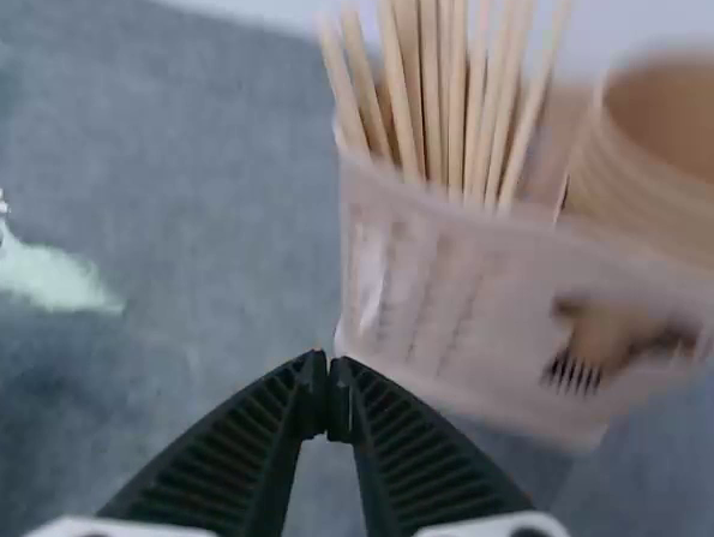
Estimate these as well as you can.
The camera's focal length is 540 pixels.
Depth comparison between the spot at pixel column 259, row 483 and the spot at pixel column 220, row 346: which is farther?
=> the spot at pixel column 220, row 346
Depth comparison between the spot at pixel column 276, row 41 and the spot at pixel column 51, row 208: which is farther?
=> the spot at pixel column 276, row 41
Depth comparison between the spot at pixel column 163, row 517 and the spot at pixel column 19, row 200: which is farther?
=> the spot at pixel column 19, row 200
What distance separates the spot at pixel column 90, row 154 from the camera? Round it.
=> 36cm
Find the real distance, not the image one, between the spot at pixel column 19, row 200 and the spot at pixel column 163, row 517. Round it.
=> 32cm
